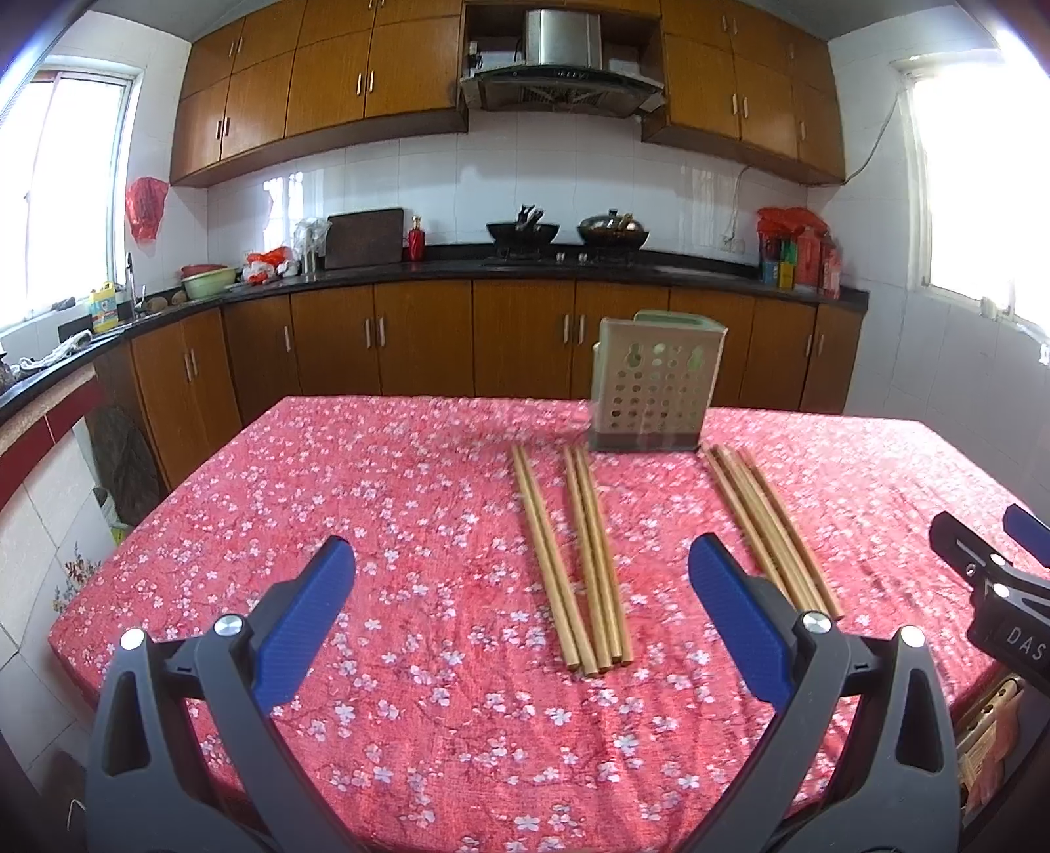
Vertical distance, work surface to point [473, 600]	0 mm
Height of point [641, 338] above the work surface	127 mm
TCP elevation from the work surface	117 mm
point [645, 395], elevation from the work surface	66 mm
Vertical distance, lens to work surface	205 mm
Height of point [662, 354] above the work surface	112 mm
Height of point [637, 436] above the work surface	19 mm
